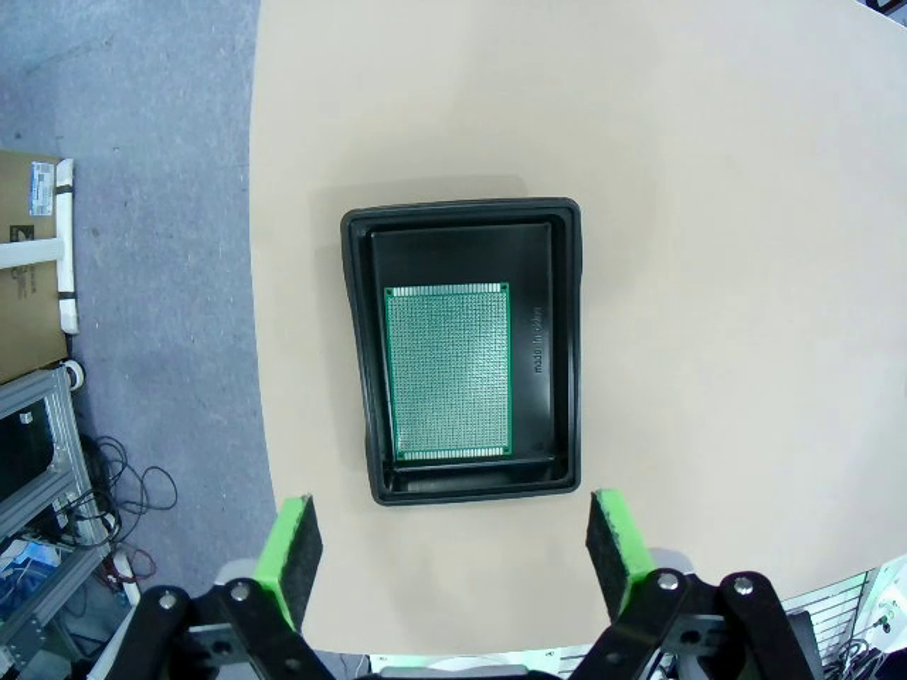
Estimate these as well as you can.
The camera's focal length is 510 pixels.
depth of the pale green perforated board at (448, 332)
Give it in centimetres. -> 32.5 cm.
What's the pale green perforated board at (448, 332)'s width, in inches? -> 3.0 in.
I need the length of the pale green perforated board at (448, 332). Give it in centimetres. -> 11.7 cm.
